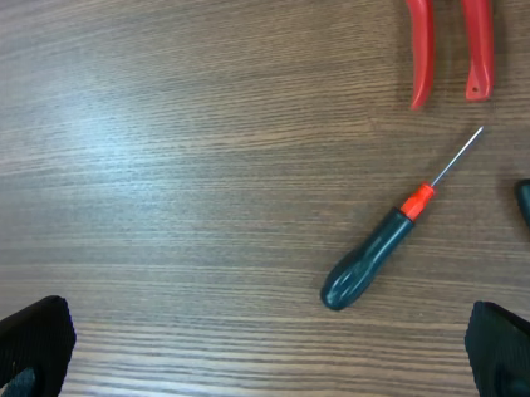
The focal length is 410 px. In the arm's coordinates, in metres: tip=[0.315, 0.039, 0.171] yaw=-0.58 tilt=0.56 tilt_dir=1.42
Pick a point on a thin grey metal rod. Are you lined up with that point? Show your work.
Thin grey metal rod: at (480, 128)
Going straight down, the gripper lands at: (339, 241)
Offset right in the image ≈ 0.088 m
Offset up in the image ≈ 0.072 m
Image right, in the arm's axes = (cos(yaw), sin(yaw)) = (cos(-0.58), sin(-0.58)) = (0.836, -0.548)
Image up, in the arm's axes = (-sin(yaw), cos(yaw)) = (0.548, 0.836)
Move = offset right × image right + offset up × image up = 0.088 × (0.836, -0.548) + 0.072 × (0.548, 0.836) = (0.113, 0.012) m
Target = tip + move = (0.315, 0.039) + (0.113, 0.012) = (0.428, 0.051) m
Distance to move = √(0.113² + 0.012²) = 0.114 m
Lined up (within 0.02 m)? 0.114 ≥ 0.02, so no
